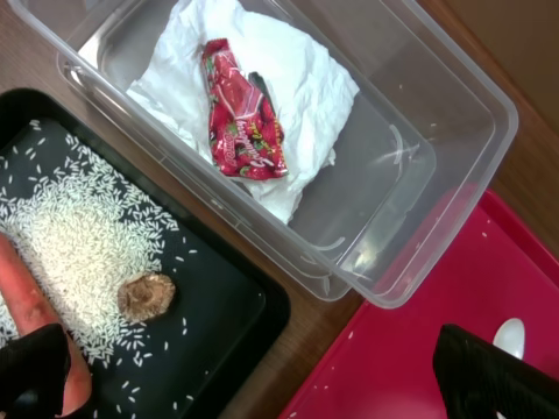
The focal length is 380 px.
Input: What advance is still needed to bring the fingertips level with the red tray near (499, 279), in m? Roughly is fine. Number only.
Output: 0.25
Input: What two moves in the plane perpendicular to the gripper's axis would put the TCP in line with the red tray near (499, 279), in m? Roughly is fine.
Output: right by 0.26 and down by 0.17
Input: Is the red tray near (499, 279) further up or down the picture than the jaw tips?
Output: up
